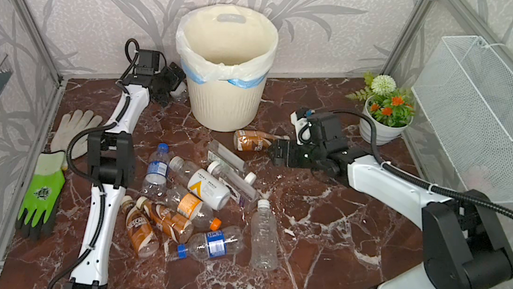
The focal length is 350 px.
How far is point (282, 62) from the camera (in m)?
1.25
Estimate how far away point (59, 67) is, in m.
1.25
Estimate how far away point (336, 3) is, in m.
1.07
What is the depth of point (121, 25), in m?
1.12
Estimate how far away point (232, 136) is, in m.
1.04
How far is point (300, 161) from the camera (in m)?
0.82
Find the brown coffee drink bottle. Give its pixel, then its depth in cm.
(244, 140), 100.1 cm
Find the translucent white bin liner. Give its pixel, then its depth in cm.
(242, 42), 106.7 cm
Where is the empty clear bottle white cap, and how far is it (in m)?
(263, 215), 0.891 m
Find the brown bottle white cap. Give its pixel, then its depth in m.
(140, 228), 0.842 m
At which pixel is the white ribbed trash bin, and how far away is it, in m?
(226, 62), 0.857 m
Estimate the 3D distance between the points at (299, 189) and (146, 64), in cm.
55.3
